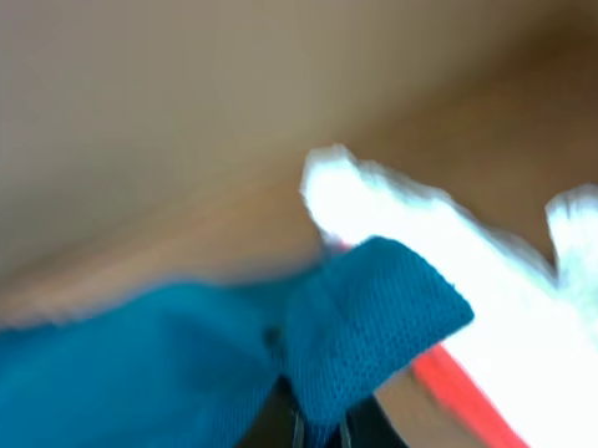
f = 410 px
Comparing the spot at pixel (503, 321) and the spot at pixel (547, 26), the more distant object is the spot at pixel (547, 26).
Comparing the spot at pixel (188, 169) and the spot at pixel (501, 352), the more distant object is the spot at pixel (188, 169).
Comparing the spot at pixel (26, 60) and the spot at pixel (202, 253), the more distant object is the spot at pixel (202, 253).
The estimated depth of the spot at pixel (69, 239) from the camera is 573 mm.
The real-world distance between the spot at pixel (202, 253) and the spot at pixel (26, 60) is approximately 325 mm.
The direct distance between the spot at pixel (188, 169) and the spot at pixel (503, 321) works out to 418 mm.
